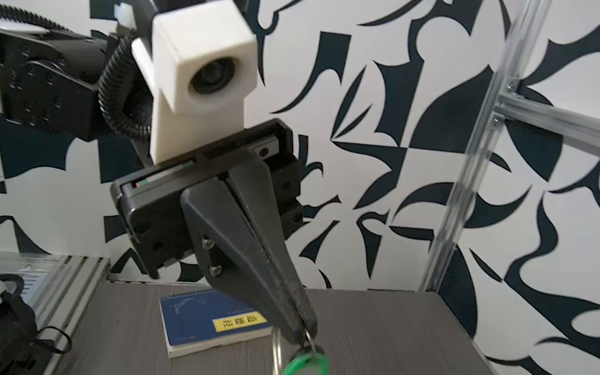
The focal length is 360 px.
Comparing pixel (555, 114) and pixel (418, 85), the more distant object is pixel (418, 85).
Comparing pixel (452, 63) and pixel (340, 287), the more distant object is pixel (340, 287).
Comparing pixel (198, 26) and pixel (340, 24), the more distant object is pixel (340, 24).
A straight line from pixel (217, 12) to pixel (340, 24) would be 54.8 cm long.
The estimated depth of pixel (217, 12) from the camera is 12.4 cm.
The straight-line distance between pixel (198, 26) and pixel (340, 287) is 79.1 cm.
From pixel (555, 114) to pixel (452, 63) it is 19.1 cm.
